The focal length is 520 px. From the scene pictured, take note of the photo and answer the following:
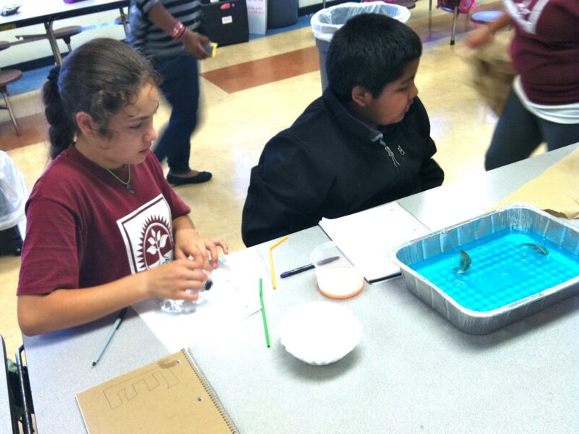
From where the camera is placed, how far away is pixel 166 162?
9.17 ft

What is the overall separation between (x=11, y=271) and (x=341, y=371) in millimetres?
1804

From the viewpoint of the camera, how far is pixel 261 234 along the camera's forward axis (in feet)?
4.11

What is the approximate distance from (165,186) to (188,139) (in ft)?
4.21

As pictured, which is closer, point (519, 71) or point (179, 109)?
point (519, 71)

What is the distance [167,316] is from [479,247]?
61 centimetres

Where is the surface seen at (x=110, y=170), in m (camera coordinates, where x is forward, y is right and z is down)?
(1.07, -0.37, -0.10)

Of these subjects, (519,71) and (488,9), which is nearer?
(519,71)

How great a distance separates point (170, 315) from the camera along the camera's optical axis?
3.05ft

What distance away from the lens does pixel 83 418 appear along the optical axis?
2.42 feet

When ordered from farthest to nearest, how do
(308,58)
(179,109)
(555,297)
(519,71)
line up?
(308,58), (179,109), (519,71), (555,297)

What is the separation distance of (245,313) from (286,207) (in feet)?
1.18

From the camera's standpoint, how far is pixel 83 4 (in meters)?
3.34

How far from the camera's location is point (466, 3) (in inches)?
175

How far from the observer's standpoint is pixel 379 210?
118 cm

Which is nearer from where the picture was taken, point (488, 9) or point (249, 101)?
point (249, 101)

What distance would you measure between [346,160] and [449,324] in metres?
0.52

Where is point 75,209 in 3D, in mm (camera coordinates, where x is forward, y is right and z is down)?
(969, -401, -14)

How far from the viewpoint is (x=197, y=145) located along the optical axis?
313cm

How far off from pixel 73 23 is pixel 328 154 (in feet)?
14.1

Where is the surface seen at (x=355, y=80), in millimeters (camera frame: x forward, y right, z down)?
(1202, 153, -316)

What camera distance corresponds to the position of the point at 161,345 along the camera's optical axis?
0.86m

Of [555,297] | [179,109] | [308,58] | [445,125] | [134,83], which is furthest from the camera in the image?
[308,58]
